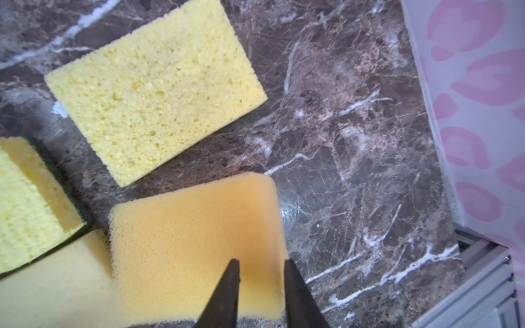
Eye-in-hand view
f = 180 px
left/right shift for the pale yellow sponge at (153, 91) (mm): left by 75
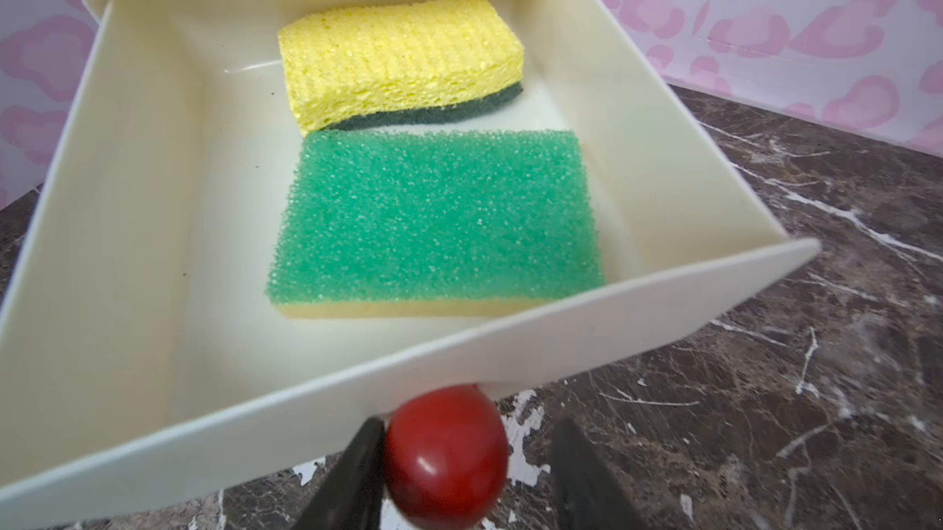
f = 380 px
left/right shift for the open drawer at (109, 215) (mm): left by 115
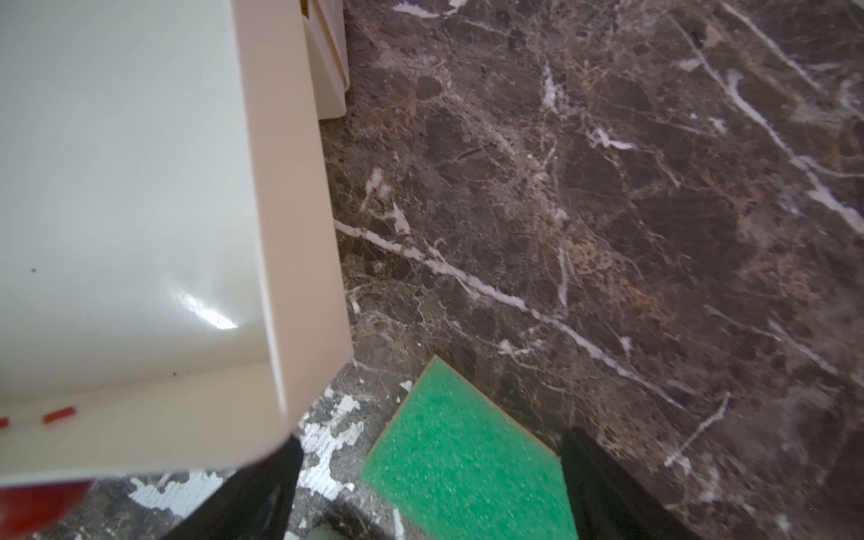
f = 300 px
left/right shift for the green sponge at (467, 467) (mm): right by 19
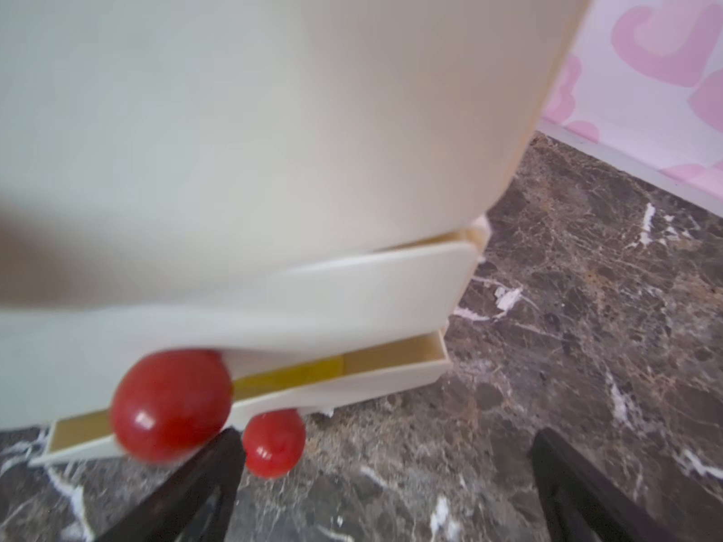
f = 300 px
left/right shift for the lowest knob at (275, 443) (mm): left by 51
